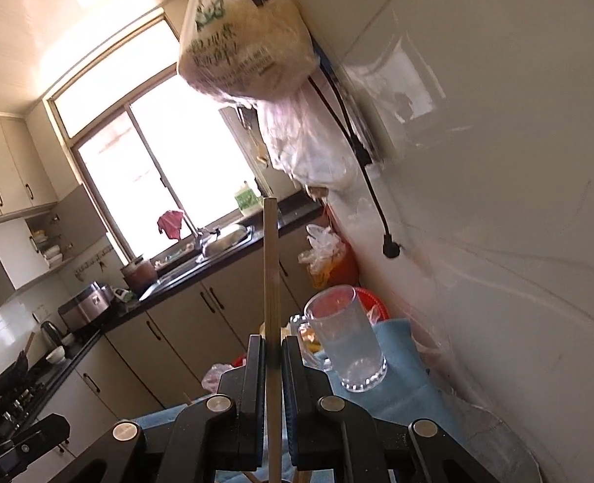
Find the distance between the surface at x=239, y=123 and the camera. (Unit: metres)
1.816 m
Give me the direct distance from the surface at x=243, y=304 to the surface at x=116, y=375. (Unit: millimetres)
868 mm
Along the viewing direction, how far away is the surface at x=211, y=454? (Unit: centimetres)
5.8 cm
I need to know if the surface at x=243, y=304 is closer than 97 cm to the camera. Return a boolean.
false
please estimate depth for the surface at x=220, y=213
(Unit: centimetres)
199.5 cm
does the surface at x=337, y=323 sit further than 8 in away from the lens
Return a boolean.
true
